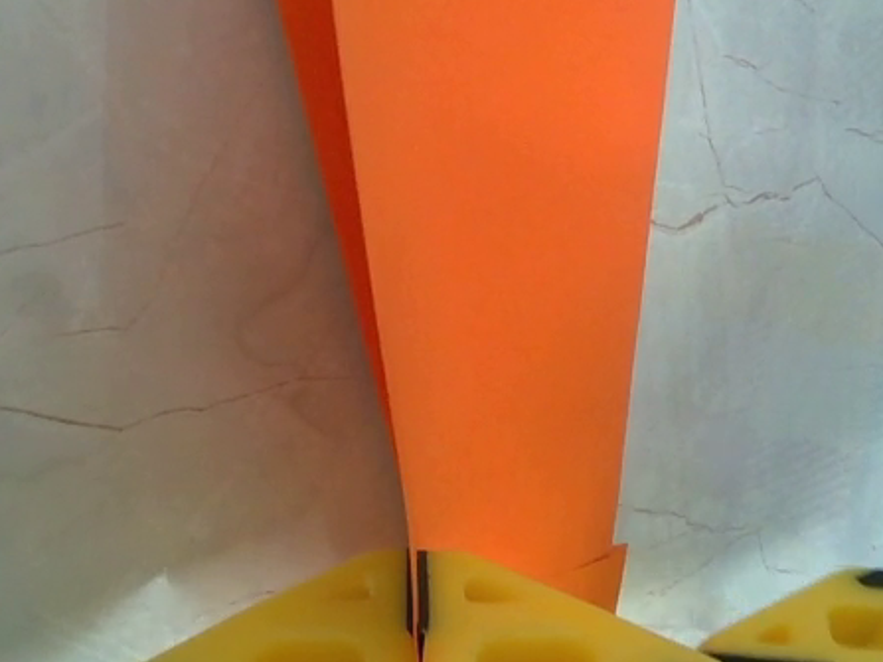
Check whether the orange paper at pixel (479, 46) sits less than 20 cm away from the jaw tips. yes
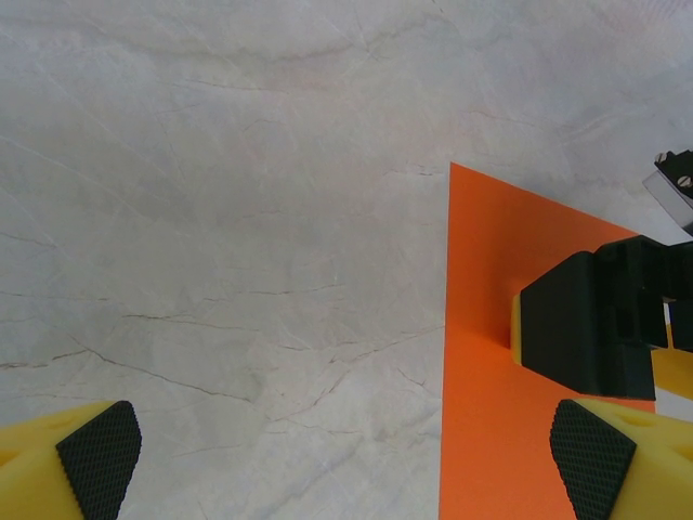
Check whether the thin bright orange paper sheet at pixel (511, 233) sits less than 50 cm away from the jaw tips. yes
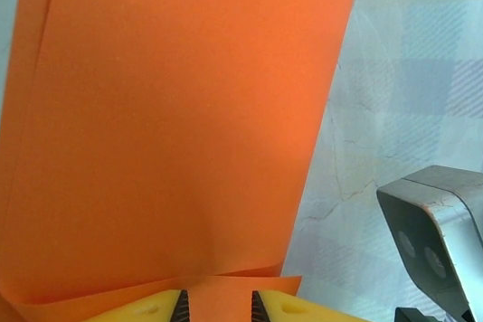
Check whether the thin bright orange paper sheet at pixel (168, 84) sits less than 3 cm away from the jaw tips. no
